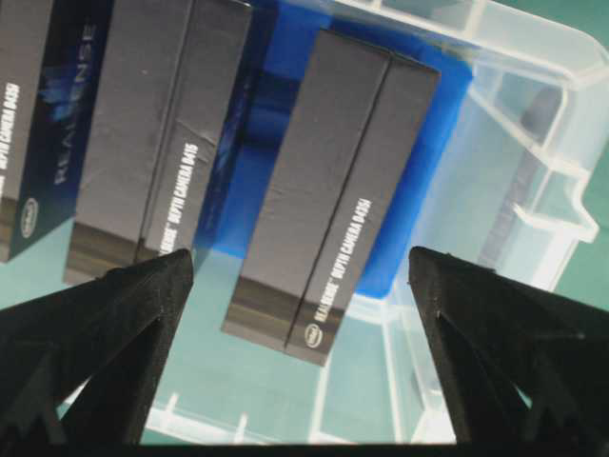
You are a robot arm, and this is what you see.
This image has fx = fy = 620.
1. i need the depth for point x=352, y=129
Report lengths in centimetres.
I'd estimate 25.0cm.
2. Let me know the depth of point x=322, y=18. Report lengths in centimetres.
31.5cm.
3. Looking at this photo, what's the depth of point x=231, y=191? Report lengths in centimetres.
35.2cm from the camera.
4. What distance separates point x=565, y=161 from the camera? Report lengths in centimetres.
Depth: 20.1cm.
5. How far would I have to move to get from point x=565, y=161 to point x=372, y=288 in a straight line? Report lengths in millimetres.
~174mm
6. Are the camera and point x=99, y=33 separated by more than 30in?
No.
